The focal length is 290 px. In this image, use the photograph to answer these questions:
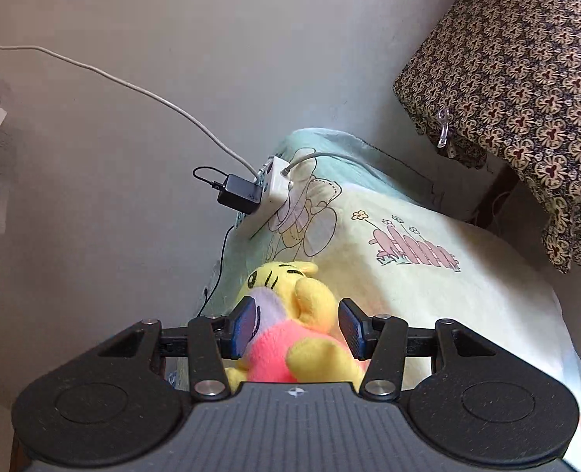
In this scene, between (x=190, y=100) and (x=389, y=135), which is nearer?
(x=190, y=100)

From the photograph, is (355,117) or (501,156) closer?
(501,156)

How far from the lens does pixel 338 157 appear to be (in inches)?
18.81

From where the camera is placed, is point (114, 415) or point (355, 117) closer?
point (114, 415)

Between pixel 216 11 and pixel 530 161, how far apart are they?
579 millimetres

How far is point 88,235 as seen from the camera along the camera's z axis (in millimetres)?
635

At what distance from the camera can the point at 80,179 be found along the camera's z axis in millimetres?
555

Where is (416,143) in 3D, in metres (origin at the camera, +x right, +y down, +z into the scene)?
(0.316, -0.233, 0.662)

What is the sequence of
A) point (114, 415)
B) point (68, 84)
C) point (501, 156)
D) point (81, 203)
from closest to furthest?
point (114, 415)
point (501, 156)
point (68, 84)
point (81, 203)

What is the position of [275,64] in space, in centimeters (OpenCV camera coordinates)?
(-3.2, -34.6, 51.4)

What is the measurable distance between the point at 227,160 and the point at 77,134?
36.9 cm

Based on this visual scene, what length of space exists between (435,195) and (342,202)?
22.26 inches

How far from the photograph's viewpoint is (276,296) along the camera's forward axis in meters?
0.23

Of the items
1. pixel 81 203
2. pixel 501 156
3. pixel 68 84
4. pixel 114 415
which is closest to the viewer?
pixel 114 415

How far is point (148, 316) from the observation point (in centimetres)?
82.3

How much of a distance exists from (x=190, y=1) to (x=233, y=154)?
0.35 meters

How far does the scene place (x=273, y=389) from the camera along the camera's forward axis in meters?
0.06

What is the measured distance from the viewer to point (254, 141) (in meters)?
0.60

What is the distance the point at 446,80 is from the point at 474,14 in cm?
17.8

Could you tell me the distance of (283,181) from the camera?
1.537ft

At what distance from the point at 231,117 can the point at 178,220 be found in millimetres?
278

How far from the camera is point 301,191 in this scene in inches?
16.81

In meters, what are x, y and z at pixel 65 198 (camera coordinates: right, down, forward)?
(-0.566, -0.094, 0.567)
